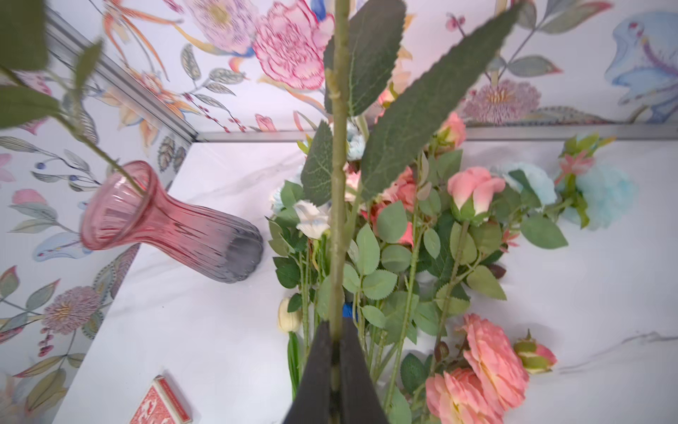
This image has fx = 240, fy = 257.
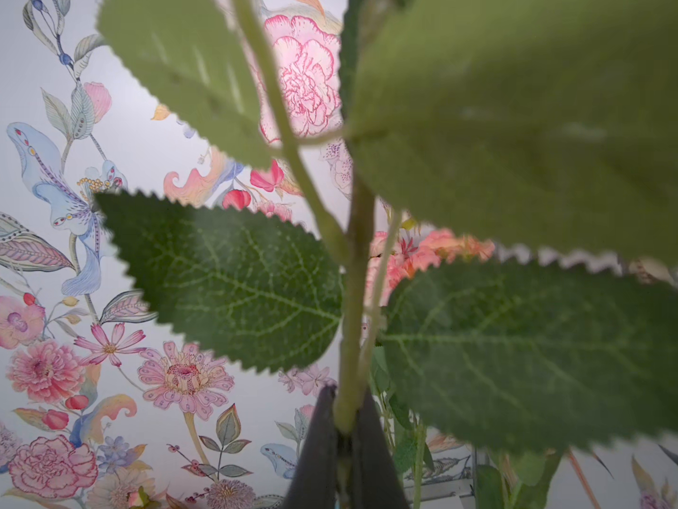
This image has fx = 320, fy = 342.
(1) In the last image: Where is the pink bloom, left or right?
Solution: left
